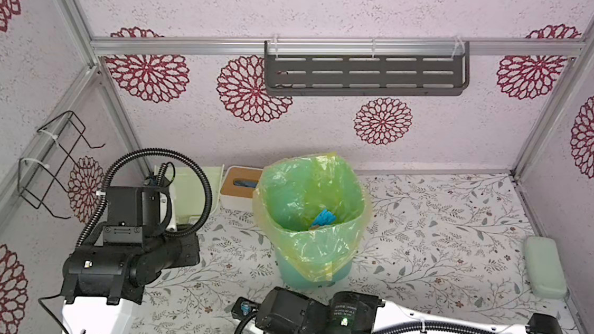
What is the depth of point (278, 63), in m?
0.948
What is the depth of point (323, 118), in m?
1.136
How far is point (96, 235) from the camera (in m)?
0.496
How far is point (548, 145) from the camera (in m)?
1.152
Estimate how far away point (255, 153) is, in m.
1.211
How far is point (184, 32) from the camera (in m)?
0.928
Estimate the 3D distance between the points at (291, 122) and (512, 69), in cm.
60.7
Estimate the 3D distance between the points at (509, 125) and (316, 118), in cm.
56.7
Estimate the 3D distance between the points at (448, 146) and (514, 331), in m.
0.868
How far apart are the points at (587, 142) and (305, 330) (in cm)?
89.9
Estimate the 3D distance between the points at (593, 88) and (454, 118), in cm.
33.1
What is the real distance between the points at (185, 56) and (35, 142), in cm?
39.4
